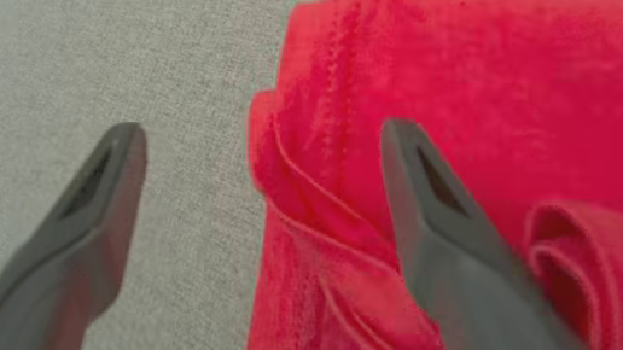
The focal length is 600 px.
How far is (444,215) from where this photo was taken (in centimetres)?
8.7

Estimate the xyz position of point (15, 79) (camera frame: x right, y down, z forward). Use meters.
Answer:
(-0.183, -0.059, 0.345)

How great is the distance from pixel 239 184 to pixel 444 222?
14.0cm

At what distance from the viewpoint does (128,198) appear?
93mm

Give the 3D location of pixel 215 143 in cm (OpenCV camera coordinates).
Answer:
(-3.7, -1.3, 23.1)

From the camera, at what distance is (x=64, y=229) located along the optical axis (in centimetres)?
8.0

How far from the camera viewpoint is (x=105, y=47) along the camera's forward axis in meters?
0.30

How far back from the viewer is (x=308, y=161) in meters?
0.15

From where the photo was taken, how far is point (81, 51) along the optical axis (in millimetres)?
309

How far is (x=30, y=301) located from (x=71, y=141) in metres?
0.24

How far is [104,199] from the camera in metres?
0.09

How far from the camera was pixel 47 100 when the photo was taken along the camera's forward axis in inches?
12.33

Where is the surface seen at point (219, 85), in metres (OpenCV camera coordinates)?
(-0.038, -0.037, 0.240)

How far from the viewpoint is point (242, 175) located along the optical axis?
22.0 cm
